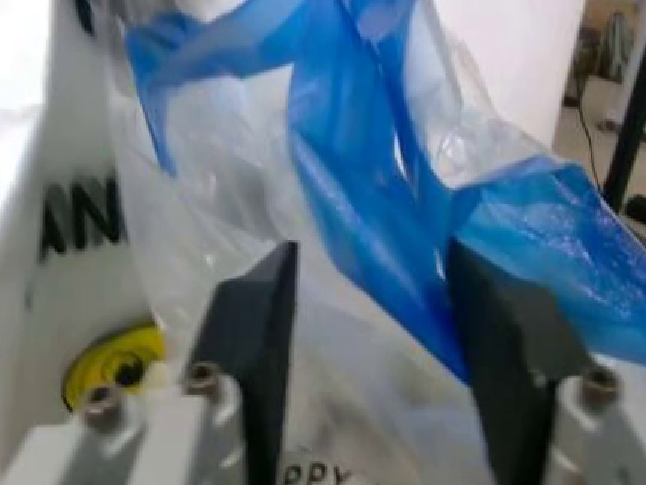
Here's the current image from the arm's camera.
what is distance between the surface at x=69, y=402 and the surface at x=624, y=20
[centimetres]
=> 327.7 cm
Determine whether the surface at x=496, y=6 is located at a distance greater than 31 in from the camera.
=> no
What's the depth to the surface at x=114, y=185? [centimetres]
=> 27.0 cm
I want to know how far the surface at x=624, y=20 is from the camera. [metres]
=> 2.777 m
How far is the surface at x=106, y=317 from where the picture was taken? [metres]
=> 0.286 m
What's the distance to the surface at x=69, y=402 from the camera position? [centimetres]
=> 28.8 cm
